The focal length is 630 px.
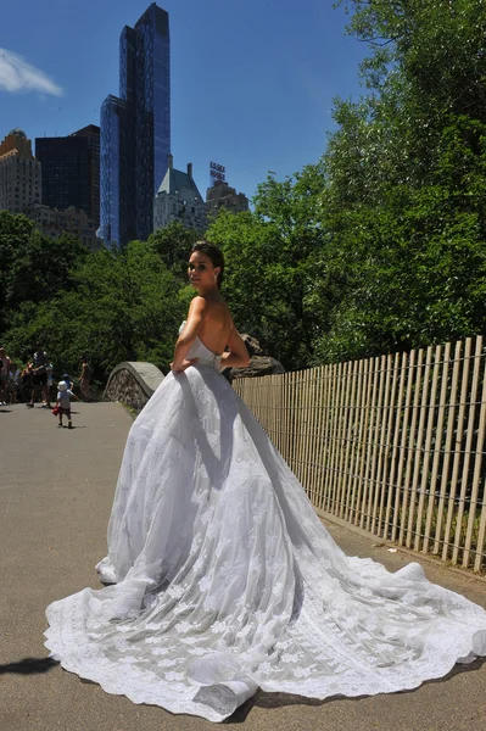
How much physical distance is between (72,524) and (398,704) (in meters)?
3.96

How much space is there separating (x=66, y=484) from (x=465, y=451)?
5148mm

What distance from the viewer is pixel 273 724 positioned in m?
2.32

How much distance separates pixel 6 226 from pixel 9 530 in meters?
44.0

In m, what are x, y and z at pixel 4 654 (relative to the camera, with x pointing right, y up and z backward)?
(-1.10, -1.34, -2.90)

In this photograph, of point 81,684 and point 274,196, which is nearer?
point 81,684

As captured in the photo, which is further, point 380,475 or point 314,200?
point 314,200

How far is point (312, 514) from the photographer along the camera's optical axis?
370 centimetres

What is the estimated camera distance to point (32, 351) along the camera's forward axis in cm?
3291

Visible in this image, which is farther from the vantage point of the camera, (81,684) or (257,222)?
(257,222)

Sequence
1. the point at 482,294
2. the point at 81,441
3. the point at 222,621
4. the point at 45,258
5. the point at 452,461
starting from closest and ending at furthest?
1. the point at 222,621
2. the point at 452,461
3. the point at 482,294
4. the point at 81,441
5. the point at 45,258

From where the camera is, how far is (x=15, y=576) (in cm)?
416

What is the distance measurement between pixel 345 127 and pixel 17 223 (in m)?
36.7

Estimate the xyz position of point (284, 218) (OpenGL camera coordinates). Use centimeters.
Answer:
(153, 543, -2322)

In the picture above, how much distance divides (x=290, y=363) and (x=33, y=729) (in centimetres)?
2123

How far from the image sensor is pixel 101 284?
28266 mm

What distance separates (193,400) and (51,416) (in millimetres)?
12973

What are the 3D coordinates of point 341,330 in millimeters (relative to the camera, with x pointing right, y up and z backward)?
(1807, 636, -11500)

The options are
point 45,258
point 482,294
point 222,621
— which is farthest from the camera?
point 45,258

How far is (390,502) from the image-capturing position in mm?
5215

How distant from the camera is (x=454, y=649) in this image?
2.75 m

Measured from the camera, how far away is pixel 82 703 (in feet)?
8.05

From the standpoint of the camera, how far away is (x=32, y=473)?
8.42 metres
